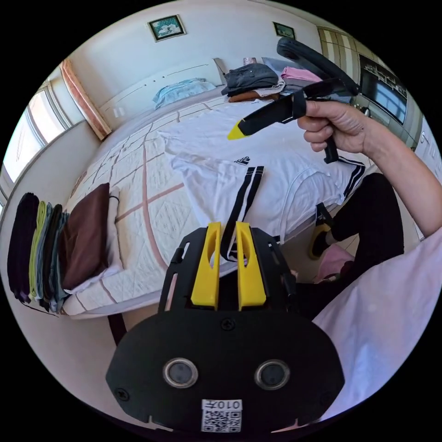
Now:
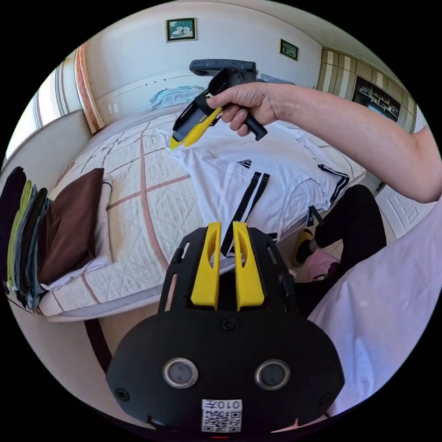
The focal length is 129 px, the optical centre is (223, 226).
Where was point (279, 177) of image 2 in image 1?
[280, 173]
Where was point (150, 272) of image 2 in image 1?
[155, 277]
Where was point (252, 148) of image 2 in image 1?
[252, 142]
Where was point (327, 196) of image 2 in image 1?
[340, 189]
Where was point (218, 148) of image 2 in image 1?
[215, 148]
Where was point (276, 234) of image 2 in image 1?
[278, 237]
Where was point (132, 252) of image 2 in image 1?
[138, 261]
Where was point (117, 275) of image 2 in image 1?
[128, 279]
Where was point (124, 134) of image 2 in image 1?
[129, 139]
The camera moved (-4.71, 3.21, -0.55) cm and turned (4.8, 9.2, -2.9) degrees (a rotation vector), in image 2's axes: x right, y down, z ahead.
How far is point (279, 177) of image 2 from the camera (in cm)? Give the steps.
Same point in image 1: (280, 173)
Lens distortion: too large to triangulate
Estimated depth: about 27.4 cm
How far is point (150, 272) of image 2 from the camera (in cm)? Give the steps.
Same point in image 1: (155, 277)
Lens distortion: too large to triangulate
Estimated depth: about 20.3 cm
